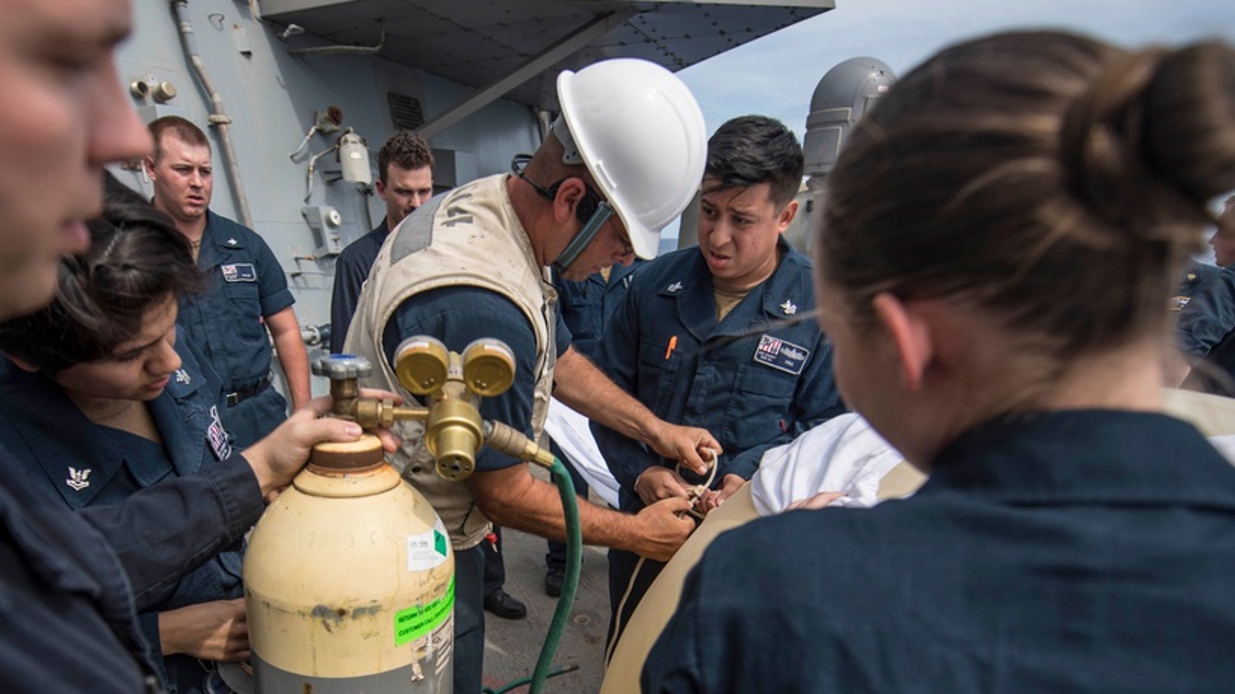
Between the white hard hat and the navy blue coverall near [714, 375], what's closest to the camera?
the white hard hat
Is the width of the white hard hat above 0.29 feet? (yes/no)
yes
What depth would a depth sensor at the camera report for the khaki vest near [439, 262]? A rough figure will do.
approx. 4 feet
What is the true 3D distance from the khaki vest near [439, 262] to the white hard hat near [635, 141]? A rough figure will do.
approx. 1 foot
